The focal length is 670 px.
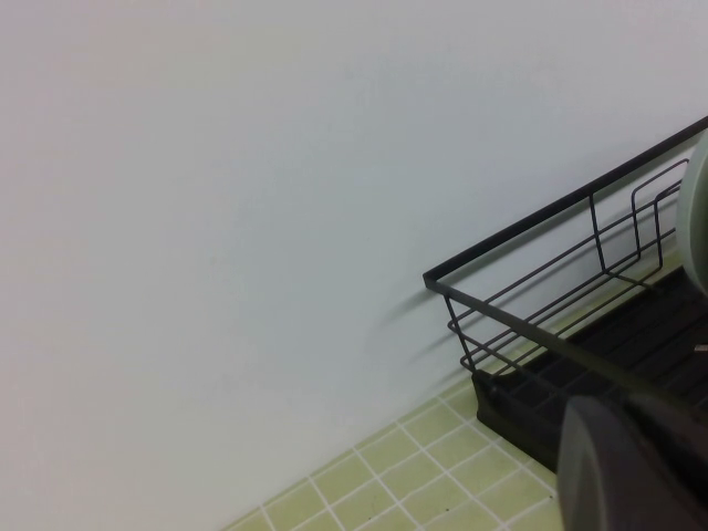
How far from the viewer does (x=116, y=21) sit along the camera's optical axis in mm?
383

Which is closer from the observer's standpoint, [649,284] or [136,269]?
[136,269]

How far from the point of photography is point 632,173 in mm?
607

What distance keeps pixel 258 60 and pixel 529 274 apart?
0.31 m

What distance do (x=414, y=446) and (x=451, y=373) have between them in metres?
0.08

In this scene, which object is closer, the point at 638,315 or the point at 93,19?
the point at 93,19

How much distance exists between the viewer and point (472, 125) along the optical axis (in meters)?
0.51

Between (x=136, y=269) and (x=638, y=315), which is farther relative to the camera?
(x=638, y=315)

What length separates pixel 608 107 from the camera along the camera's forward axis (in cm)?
56.4

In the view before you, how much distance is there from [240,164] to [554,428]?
0.28 metres

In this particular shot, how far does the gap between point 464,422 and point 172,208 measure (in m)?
0.29

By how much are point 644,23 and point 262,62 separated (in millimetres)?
328

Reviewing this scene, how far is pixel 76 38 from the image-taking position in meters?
0.38

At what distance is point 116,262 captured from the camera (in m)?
0.43

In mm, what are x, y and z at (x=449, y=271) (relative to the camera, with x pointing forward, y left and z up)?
(544, -82, 3)

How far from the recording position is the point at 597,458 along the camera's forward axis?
89 millimetres

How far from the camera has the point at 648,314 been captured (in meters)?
0.60

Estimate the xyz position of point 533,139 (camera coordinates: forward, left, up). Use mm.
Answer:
(541, -149, 109)

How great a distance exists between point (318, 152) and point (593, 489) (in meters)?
0.40

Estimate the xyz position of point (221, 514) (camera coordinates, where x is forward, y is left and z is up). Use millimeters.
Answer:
(535, 102, -191)

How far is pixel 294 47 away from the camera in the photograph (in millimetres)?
432
